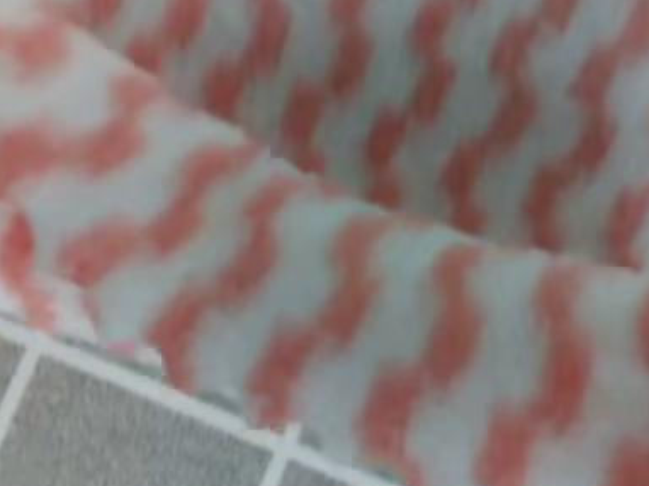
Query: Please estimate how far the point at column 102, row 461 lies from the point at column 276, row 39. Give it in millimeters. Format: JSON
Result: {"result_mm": 90}
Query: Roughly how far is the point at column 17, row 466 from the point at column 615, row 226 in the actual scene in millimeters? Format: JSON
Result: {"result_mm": 123}
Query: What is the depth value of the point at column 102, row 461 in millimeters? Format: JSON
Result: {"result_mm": 205}
